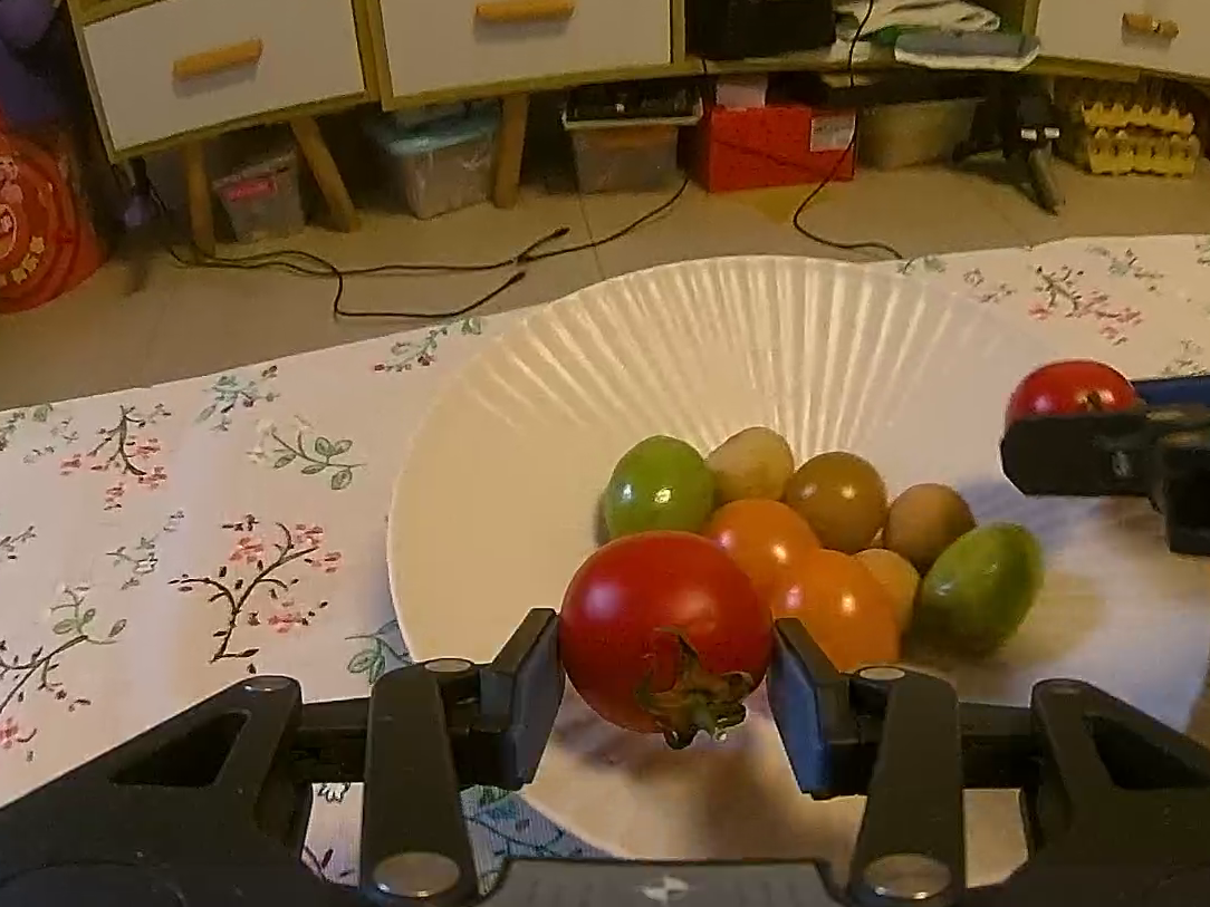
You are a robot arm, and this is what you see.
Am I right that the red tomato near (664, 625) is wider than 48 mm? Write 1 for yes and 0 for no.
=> 0
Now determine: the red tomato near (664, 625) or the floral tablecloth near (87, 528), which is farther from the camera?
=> floral tablecloth
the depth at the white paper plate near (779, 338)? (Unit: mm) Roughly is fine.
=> 270
